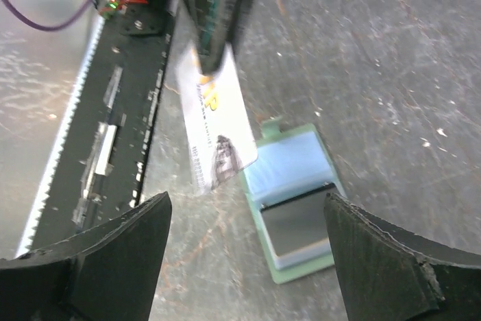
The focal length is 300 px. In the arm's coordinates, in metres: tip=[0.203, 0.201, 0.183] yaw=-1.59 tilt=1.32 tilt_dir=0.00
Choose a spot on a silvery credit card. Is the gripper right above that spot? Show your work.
Silvery credit card: at (220, 135)
Spot straight below the gripper: (262, 252)
Offset right in the image: about -0.010 m
Offset up in the image: about 0.025 m
Image right, in the arm's axes = (cos(yaw), sin(yaw)) = (cos(-1.59), sin(-1.59)) = (-0.019, -1.000)
Image up, in the arm's axes = (-sin(yaw), cos(yaw)) = (1.000, -0.019)
Move = offset right * image right + offset up * image up = -0.010 * (-0.019, -1.000) + 0.025 * (1.000, -0.019) = (0.025, 0.010) m
Goal = tip + move = (0.203, 0.201) + (0.025, 0.010) = (0.228, 0.211) m
Length of the move = sqrt(0.025^2 + 0.010^2) = 0.027 m
Lined up (within 0.02 m)? 0.027 >= 0.02, so no
